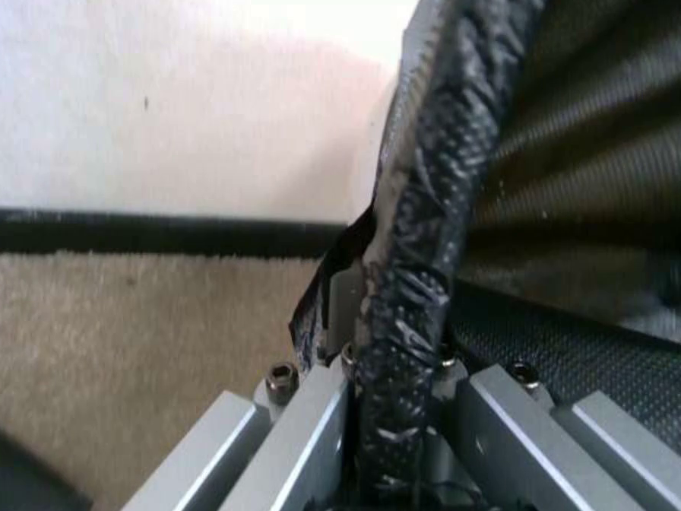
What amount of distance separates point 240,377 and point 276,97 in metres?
0.233

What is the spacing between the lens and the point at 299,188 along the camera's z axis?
17.73 inches

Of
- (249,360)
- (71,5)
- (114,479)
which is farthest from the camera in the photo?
(249,360)

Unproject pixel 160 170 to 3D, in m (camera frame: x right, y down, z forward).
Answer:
(-0.190, -0.067, 0.393)

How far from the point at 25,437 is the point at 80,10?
288 mm

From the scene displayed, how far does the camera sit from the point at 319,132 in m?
0.401

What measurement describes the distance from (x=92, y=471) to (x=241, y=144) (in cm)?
27.4

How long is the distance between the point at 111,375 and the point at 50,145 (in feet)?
0.586

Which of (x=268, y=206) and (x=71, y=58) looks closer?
(x=71, y=58)

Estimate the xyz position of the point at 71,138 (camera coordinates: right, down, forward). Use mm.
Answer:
(-251, -82, 347)

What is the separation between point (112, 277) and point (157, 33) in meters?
0.234

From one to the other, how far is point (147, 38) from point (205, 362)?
0.252 metres

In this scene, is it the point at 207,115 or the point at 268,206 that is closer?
the point at 207,115

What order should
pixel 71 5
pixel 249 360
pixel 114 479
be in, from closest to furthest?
pixel 71 5, pixel 114 479, pixel 249 360

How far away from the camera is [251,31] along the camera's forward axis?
31.7cm

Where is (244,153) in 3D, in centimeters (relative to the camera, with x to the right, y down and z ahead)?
(-10.3, -8.2, 40.1)

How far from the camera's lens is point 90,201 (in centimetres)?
40.1

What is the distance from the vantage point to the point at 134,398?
0.383 meters

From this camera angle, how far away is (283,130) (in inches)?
15.41

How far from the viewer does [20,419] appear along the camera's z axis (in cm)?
34.7

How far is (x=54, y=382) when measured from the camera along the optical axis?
1.209ft

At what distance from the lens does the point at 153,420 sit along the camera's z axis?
0.378 meters

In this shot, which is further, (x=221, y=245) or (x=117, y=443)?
(x=221, y=245)
